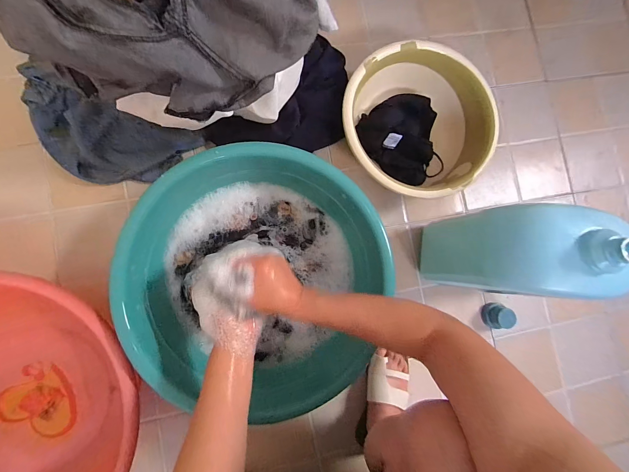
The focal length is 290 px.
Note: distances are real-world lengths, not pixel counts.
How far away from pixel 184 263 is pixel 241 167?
206 millimetres

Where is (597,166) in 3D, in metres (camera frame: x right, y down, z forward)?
(0.740, -0.181, 0.752)

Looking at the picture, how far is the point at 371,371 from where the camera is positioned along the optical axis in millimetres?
607

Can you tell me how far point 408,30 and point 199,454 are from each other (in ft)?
2.96

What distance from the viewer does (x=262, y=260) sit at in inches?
14.73

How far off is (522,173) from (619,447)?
71.8cm

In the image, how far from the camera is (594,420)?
28.27 inches

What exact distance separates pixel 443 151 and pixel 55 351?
884mm

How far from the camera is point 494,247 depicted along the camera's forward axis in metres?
0.44

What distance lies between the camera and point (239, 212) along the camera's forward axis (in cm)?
53.1

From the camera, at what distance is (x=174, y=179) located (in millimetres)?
456

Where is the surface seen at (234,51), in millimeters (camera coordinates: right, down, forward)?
(-100, -229, 358)

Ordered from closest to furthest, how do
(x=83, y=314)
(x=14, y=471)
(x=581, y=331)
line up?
1. (x=83, y=314)
2. (x=14, y=471)
3. (x=581, y=331)

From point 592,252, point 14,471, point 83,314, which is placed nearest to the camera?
point 592,252

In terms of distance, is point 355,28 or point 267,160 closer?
point 267,160

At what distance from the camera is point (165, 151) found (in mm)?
614

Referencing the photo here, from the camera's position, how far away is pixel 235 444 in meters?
0.33

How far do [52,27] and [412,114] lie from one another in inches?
24.04

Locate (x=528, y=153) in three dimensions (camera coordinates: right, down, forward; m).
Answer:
(0.547, -0.210, 0.736)

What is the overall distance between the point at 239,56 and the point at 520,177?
2.350 ft

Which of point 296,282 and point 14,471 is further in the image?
point 14,471

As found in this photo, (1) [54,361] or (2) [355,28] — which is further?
(2) [355,28]

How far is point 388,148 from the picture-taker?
2.053 ft
